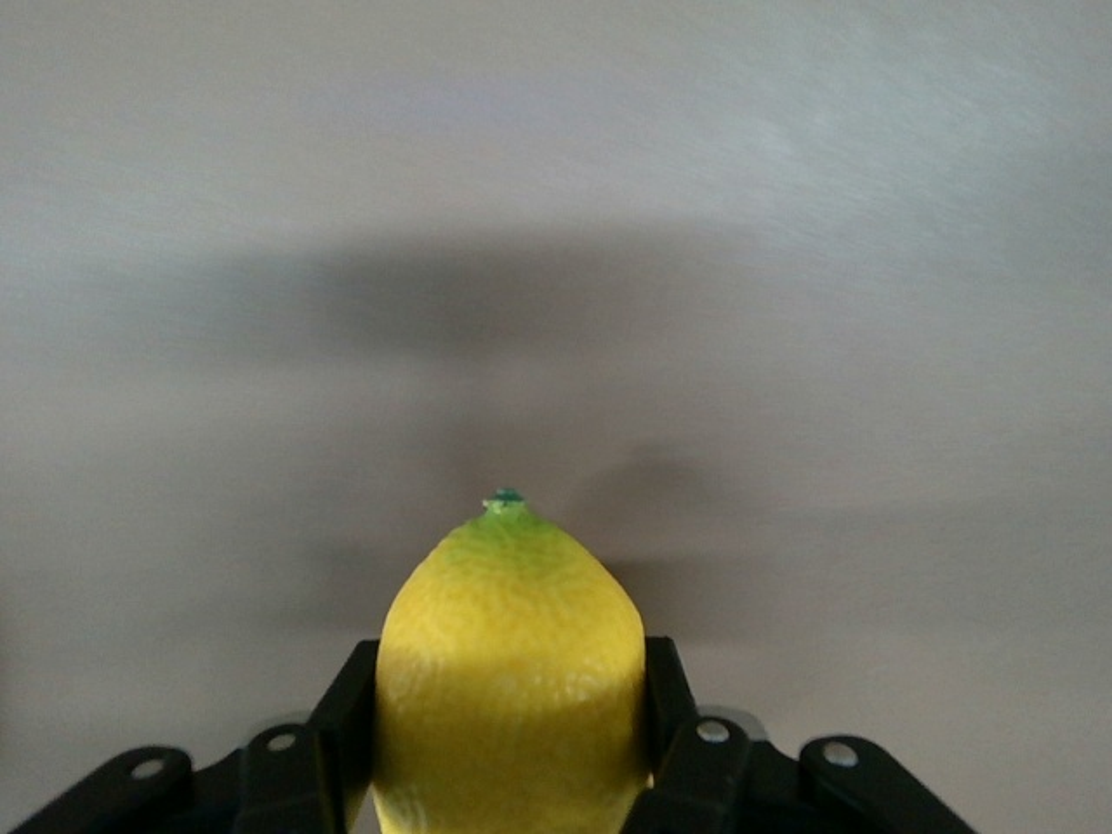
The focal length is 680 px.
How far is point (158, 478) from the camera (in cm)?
20.6
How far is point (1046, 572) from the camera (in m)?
0.18
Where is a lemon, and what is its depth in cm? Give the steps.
Pixel: (511, 669)
Edges: (377, 661), (643, 661)
Size in the image = 643 - 377 = 266 px
Real size: about 5.3 cm
Distance from the camera = focal length * real size / size in the image = 680 * 5.3 / 266 = 13.5 cm
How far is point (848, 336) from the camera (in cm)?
17.1
